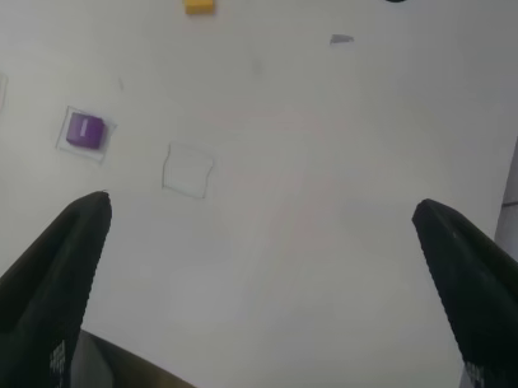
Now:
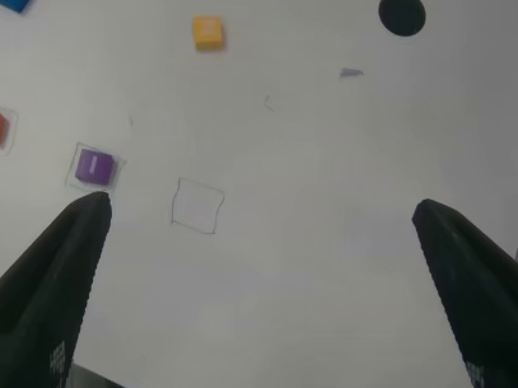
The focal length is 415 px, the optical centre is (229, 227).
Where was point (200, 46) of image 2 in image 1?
[190, 10]
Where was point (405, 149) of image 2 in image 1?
[393, 117]
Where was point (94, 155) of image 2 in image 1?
[85, 119]
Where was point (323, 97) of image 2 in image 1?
[314, 64]
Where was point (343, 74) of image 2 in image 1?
[333, 40]
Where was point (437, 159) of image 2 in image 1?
[424, 128]
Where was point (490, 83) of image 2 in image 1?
[480, 52]
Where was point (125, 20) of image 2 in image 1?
out of view
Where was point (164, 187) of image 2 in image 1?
[155, 152]
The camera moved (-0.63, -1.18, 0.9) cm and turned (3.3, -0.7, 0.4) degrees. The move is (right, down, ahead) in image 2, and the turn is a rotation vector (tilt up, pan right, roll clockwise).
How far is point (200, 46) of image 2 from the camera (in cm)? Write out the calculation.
In image 1: (190, 10)
Lens distortion: small
Without the rotation = (190, 10) rotated by (-3.3, 0.7, -0.4) degrees = (195, 40)
Shift in y = 40 - 46 = -6 px, too small to triangulate
Estimated depth ~ 44.6 cm
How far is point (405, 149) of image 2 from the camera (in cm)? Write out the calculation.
In image 1: (393, 117)
Lens distortion: small
Without the rotation = (393, 117) rotated by (-3.3, 0.7, -0.4) degrees = (396, 141)
Shift in x = 396 - 405 = -9 px, too small to triangulate
Estimated depth ~ 46.9 cm
